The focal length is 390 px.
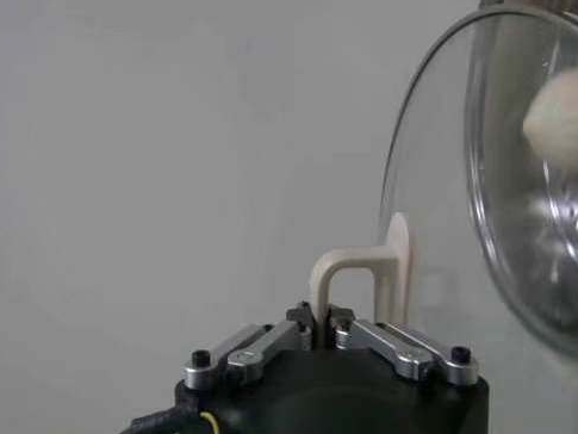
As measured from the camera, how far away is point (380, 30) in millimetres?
527

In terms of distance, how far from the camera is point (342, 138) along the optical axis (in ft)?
1.792

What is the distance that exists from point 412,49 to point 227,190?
0.322 meters

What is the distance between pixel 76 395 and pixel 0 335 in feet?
0.512

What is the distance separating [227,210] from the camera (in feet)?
1.892

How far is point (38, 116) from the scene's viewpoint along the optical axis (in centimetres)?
60.2

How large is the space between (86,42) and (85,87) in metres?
0.065

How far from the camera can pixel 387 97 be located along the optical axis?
534 millimetres

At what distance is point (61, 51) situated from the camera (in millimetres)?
590

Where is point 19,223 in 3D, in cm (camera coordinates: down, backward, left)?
(1.0, -61.7, 42.1)

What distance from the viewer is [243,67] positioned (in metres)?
0.555

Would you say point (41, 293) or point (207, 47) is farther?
point (41, 293)

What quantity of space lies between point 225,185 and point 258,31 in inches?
8.63

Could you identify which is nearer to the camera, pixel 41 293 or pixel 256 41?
pixel 256 41

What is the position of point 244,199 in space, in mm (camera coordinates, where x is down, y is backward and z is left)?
(-25, -572, 64)

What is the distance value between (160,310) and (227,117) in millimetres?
307

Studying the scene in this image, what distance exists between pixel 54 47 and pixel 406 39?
515 mm

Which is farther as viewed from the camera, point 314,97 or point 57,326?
point 57,326

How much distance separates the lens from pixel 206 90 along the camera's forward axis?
1.857 feet

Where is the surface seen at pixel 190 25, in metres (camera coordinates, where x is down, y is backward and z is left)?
(-0.272, -0.561, 0.141)

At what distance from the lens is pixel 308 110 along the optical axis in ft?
1.798
